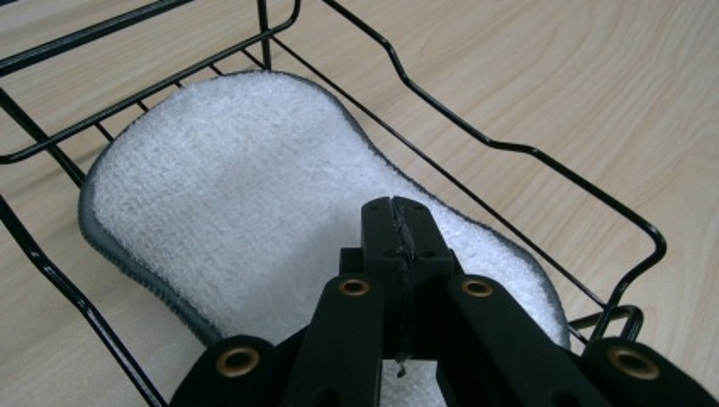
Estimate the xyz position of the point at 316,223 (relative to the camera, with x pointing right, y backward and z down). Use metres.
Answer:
(-0.014, -0.116, 0.006)

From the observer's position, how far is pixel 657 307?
0.574ft

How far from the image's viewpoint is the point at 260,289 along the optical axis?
4.13 inches

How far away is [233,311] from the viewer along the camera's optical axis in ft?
0.335

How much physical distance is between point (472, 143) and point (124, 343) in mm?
189

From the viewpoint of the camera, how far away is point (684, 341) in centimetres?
16.9

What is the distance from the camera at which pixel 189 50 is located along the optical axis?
21.2 cm

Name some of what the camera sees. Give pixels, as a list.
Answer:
- black wire basket [509, 148]

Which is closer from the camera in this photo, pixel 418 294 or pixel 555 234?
pixel 418 294

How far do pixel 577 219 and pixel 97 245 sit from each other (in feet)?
0.693

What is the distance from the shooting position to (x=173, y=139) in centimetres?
12.1

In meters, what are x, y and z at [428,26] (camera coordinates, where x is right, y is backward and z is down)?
(0.047, -0.253, -0.122)

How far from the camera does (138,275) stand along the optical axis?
0.353 ft

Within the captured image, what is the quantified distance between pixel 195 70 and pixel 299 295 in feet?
0.409

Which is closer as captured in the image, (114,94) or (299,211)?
(299,211)

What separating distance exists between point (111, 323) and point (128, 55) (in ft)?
0.486

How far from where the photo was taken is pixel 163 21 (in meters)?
0.220

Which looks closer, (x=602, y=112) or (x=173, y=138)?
(x=173, y=138)
